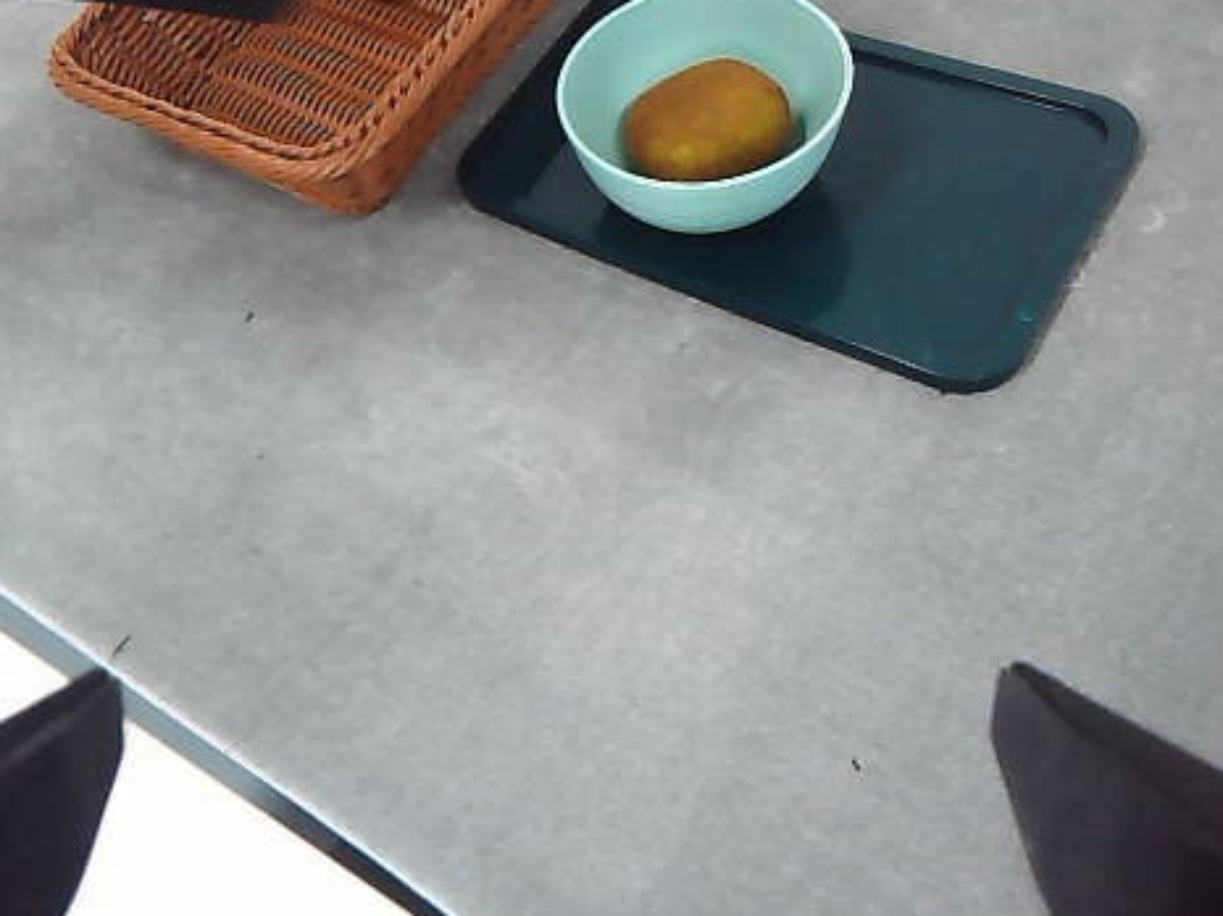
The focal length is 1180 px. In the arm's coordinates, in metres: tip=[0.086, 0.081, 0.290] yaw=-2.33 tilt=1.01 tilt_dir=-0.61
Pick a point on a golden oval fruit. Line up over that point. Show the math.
Golden oval fruit: at (708, 117)
Going straight down, the gripper lands: below the image
Gap right in the image ≈ 0.013 m
Gap up in the image ≈ 0.338 m
Image right, in the arm's axes = (cos(yaw), sin(yaw)) = (cos(-2.33), sin(-2.33)) = (-0.688, -0.725)
Image up, in the arm's axes = (-sin(yaw), cos(yaw)) = (0.725, -0.688)
Move = gap right · image right + gap up · image up = 0.013 · (-0.688, -0.725) + 0.338 · (0.725, -0.688) = (0.236, -0.242) m
Goal = tip + move = (0.086, 0.081) + (0.236, -0.242) = (0.322, -0.161) m
Length of the move = √(0.236² + (-0.242)²) = 0.338 m
Lined up before the move (within 0.02 m)? 0.338 ≥ 0.02, so no
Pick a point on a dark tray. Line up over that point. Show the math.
Dark tray: at (958, 211)
Going straight down, the gripper lands: below the image
Gap right in the image ≈ 0.111 m
Gap up in the image ≈ 0.316 m
Image right, in the arm's axes = (cos(yaw), sin(yaw)) = (cos(-2.33), sin(-2.33)) = (-0.688, -0.725)
Image up, in the arm's axes = (-sin(yaw), cos(yaw)) = (0.725, -0.688)
Move = gap right · image right + gap up · image up = 0.111 · (-0.688, -0.725) + 0.316 · (0.725, -0.688) = (0.153, -0.298) m
Goal = tip + move = (0.086, 0.081) + (0.153, -0.298) = (0.239, -0.217) m
Length of the move = √(0.153² + (-0.298)²) = 0.335 m
Lined up before the move (within 0.02 m)? 0.335 ≥ 0.02, so no
